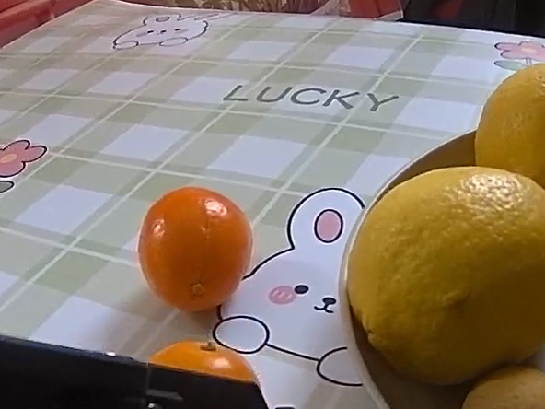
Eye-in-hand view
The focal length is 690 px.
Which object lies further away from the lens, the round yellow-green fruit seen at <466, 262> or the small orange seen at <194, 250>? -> small orange
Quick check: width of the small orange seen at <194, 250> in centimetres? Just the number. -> 3.6
